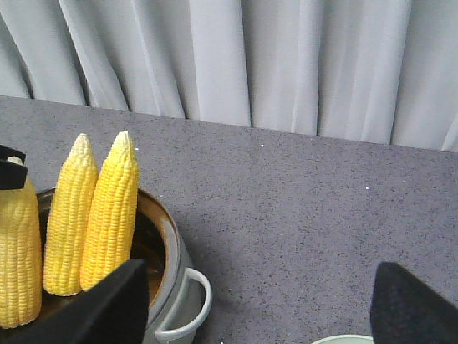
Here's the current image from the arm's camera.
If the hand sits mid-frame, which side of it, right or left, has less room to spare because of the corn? Left.
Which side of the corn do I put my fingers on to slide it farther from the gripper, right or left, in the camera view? Right.
